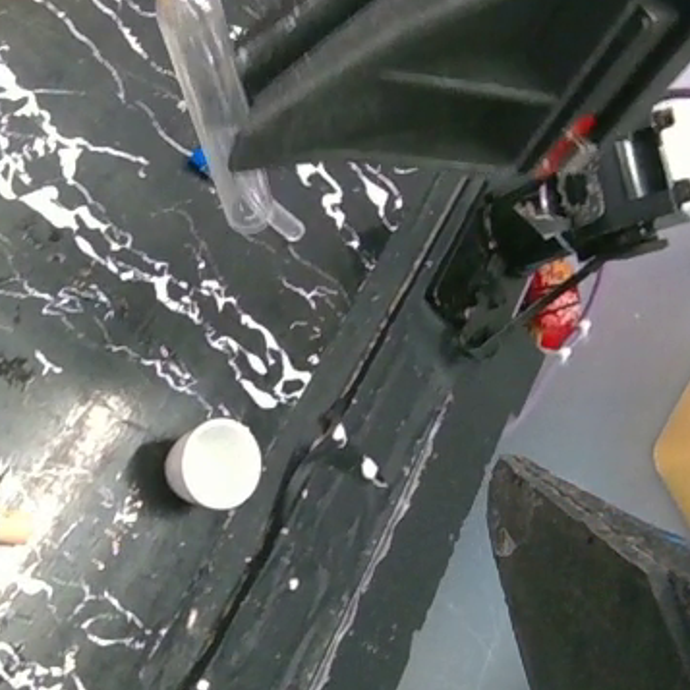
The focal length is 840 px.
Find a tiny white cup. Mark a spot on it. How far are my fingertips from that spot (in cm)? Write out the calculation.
Where the fingertips would meet: at (236, 465), depth ≈ 14.9 cm
Tiny white cup: at (215, 462), depth ≈ 42.2 cm
Forward = object depth − fingertip depth = 42.2 − 14.9 = 27.3 cm
Right of the fingertips ≈ -1.5 cm
Down from the fingertips ≈ 3.1 cm
Straight-line distance = √(forward² + right² + down²) = √(27.3² + (-1.5)² + 3.1²) = 27.5 cm
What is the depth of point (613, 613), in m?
0.099
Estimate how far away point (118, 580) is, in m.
0.422
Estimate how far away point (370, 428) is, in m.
0.533
